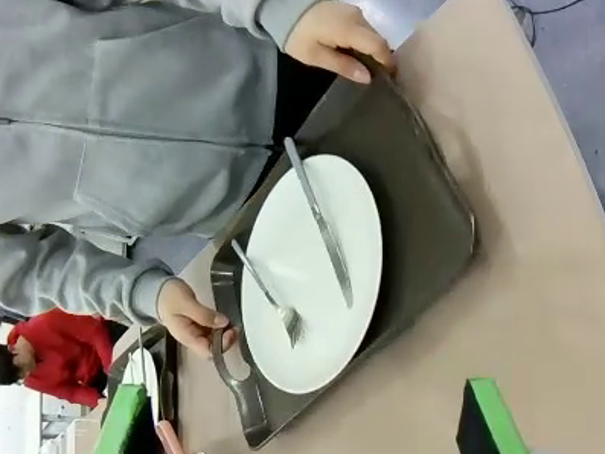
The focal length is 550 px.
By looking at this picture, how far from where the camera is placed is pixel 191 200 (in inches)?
29.54

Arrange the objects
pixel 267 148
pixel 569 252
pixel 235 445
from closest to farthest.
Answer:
pixel 569 252
pixel 235 445
pixel 267 148

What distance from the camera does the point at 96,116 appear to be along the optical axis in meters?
0.62

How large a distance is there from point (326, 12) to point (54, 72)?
319mm

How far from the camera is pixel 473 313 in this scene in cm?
42.3

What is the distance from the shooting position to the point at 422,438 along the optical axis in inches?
17.00

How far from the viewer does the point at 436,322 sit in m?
0.45

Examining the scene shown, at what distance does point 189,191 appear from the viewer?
736 millimetres

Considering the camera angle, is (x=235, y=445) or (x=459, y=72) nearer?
(x=459, y=72)

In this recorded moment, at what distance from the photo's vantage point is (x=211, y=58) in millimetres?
692

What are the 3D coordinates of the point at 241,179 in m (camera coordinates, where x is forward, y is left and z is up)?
(0.781, 0.087, 0.068)

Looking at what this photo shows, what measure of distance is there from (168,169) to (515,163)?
446 mm

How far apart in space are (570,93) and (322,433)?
1240 millimetres

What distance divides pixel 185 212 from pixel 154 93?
0.596 ft

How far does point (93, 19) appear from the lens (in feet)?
1.93

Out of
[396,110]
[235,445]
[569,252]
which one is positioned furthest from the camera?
[235,445]

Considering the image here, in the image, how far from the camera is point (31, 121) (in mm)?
593

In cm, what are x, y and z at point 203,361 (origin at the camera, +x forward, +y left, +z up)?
(82.0, 15.3, -20.5)

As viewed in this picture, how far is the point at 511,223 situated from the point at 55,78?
1.679ft

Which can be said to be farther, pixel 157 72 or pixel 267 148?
pixel 267 148

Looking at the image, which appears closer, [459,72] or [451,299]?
[451,299]

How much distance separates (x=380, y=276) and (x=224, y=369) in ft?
1.07

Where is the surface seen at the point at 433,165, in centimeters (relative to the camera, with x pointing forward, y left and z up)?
(48.3, -11.7, 5.6)
